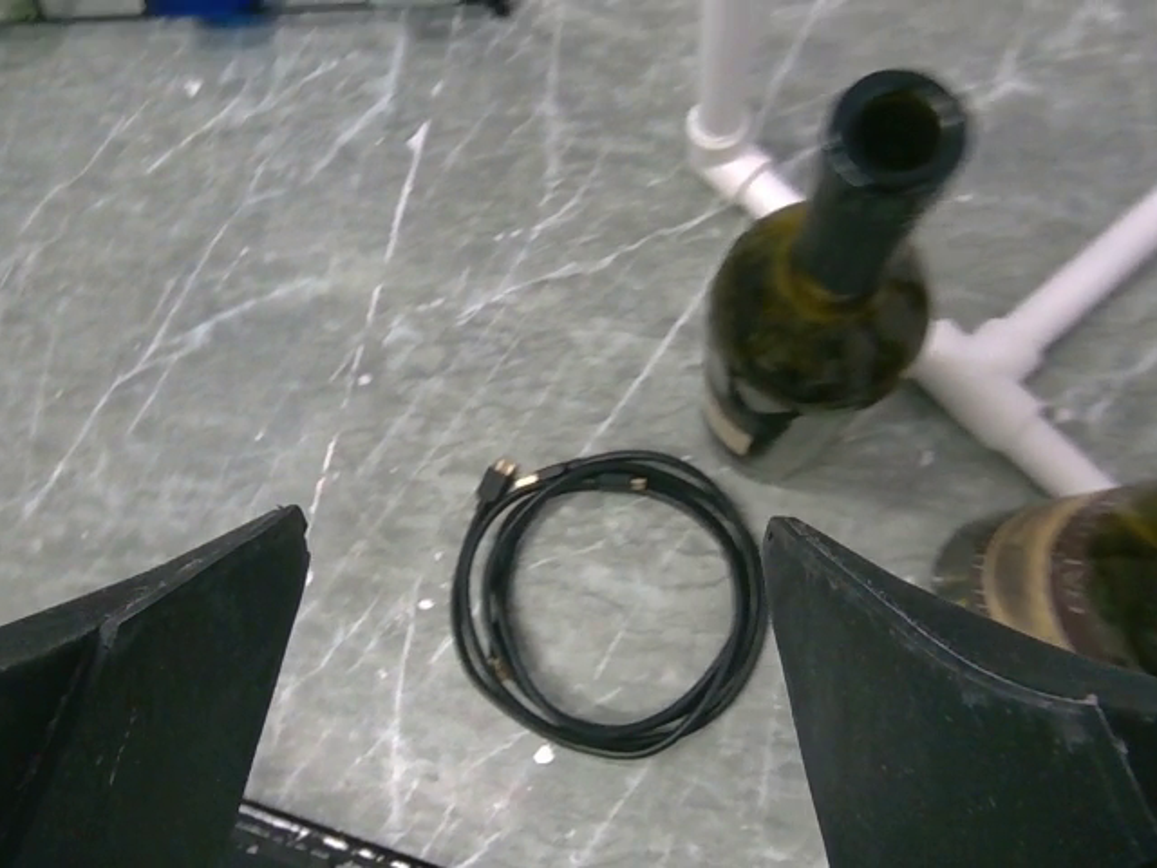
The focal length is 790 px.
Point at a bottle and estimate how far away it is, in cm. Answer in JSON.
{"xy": [819, 293], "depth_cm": 22.1}
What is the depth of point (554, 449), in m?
0.46
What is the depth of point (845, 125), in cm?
16.3
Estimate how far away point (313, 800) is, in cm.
44.4
